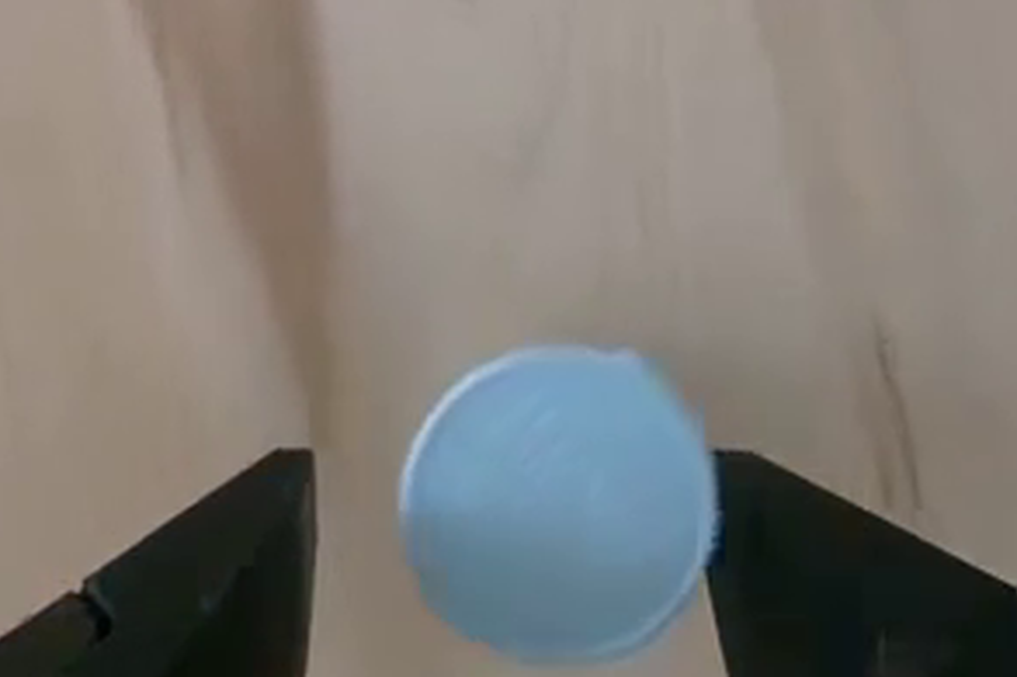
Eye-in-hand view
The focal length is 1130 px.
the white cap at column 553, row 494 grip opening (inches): 1.0
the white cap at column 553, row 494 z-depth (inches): 3.5
